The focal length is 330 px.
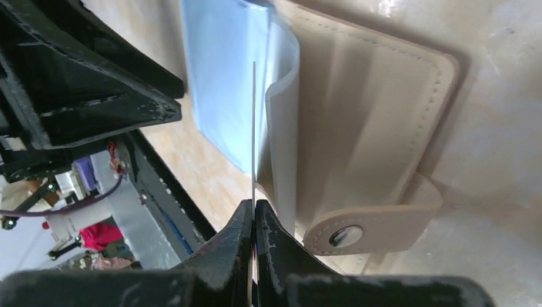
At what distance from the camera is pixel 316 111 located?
143mm

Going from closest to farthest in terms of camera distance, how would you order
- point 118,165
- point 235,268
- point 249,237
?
1. point 235,268
2. point 249,237
3. point 118,165

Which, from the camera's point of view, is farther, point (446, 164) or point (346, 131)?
point (346, 131)

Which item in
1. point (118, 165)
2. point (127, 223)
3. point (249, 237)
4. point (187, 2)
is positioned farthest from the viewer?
point (127, 223)

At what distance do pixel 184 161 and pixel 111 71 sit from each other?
0.130m

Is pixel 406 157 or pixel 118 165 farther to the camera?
pixel 118 165

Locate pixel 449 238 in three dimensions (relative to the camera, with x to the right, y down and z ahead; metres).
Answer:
(0.061, 0.029, 0.113)

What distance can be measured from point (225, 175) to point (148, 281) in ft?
0.696

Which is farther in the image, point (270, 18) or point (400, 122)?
point (270, 18)

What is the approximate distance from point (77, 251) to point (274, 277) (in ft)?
11.034

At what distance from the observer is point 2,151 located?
1.313 ft

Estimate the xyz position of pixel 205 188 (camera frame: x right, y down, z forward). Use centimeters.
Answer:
(-5.7, 3.1, 28.7)

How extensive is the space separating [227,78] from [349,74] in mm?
73

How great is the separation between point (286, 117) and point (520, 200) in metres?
0.079

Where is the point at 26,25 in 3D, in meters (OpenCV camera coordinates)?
(-0.116, -0.060, 0.155)

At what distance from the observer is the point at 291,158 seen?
0.490 feet

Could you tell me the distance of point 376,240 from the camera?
0.368 feet

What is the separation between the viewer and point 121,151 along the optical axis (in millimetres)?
475

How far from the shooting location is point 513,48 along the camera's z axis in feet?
0.266

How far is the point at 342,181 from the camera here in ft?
0.478

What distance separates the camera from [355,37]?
0.373ft

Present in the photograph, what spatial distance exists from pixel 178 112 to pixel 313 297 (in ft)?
0.651

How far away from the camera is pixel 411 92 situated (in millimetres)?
104
